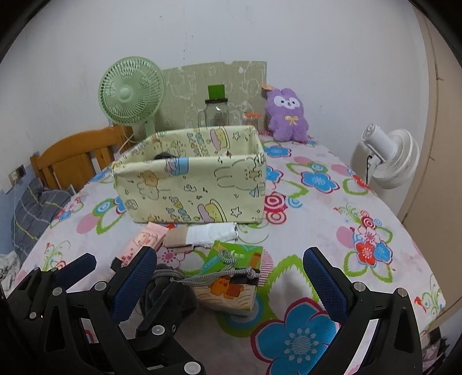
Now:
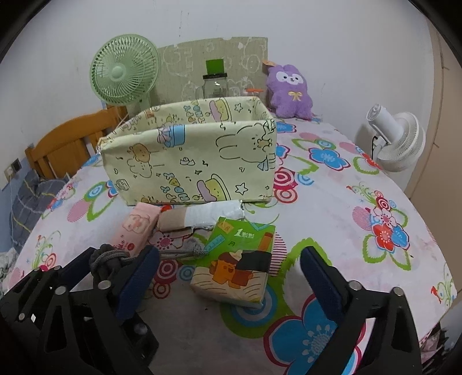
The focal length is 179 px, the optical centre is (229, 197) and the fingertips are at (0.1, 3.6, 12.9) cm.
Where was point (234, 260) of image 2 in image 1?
[228, 276]
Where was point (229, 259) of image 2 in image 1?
[224, 275]
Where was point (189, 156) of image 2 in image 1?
[192, 183]
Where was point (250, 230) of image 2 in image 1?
[241, 251]
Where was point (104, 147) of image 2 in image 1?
[117, 170]
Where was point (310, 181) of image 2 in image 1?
[299, 204]
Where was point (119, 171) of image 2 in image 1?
[129, 192]
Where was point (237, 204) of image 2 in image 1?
[231, 226]
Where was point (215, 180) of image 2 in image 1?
[213, 204]
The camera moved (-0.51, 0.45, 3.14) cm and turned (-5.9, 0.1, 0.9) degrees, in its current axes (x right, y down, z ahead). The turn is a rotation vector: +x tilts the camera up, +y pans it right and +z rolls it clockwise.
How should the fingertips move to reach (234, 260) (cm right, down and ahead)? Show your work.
In image 1: (228, 276)
Lens distortion: too large to triangulate
Depth by eye ≈ 12.7 cm
Right of the camera ≈ 0.4 cm
Down from the camera ≈ 4.7 cm
From the fingertips = (right, down, depth) - fingertips = (0.4, 4.7, 12.7) - (0.1, 3.6, 12.9) = (0.3, 1.1, -0.2) cm
Between the fingers? yes
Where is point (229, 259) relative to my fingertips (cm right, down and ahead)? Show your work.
In image 1: (224, 275)
Lens distortion: too large to triangulate
Depth by eye ≈ 12.9 cm
Right of the camera ≈ 0.0 cm
Down from the camera ≈ 4.7 cm
From the fingertips = (right, down, depth) - fingertips = (0.0, 4.7, 12.9) - (0.1, 3.6, 12.9) = (-0.1, 1.1, 0.0) cm
Between the fingers? yes
